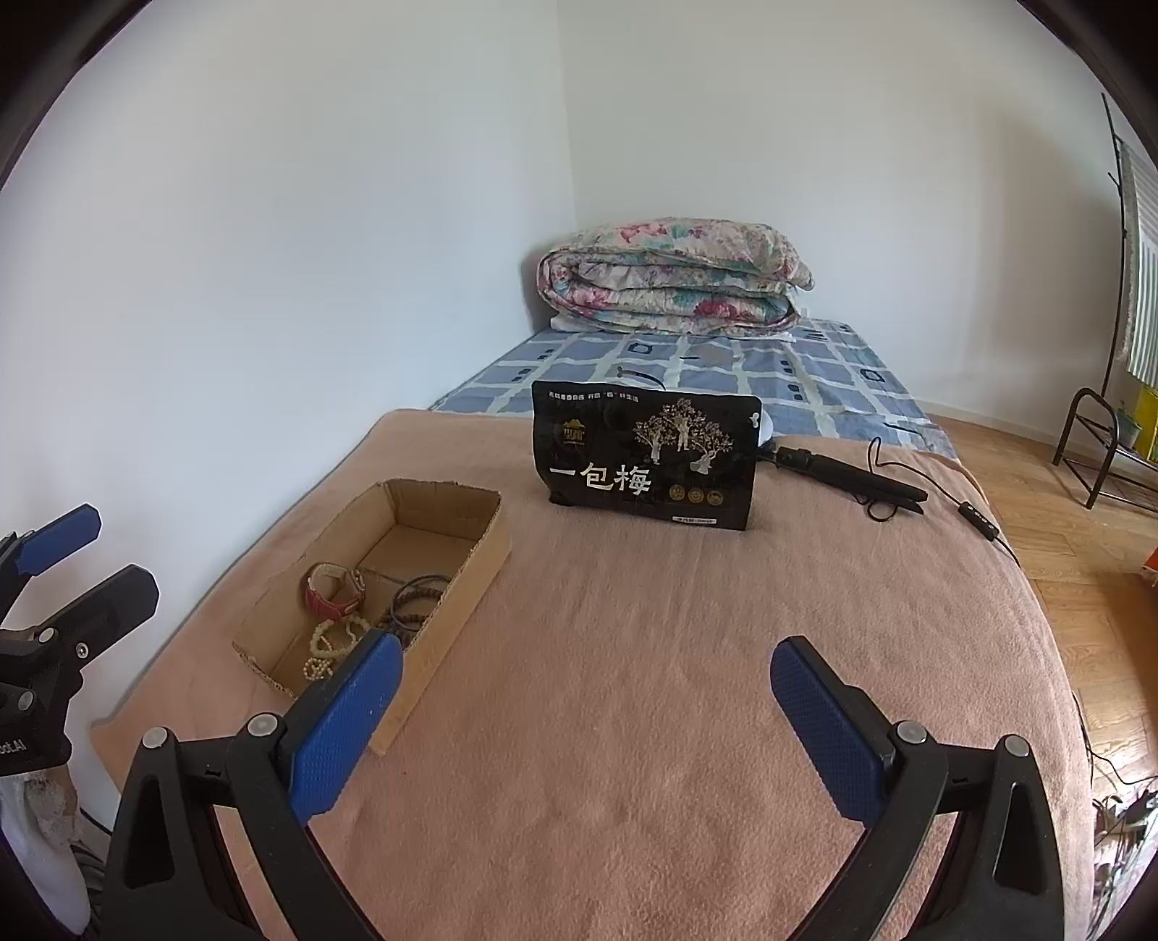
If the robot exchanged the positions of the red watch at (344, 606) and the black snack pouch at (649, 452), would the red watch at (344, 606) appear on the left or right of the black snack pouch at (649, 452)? right
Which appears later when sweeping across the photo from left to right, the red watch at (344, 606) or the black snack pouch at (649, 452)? the black snack pouch
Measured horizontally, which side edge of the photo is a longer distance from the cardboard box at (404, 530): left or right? right
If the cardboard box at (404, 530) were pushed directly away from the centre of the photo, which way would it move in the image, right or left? left
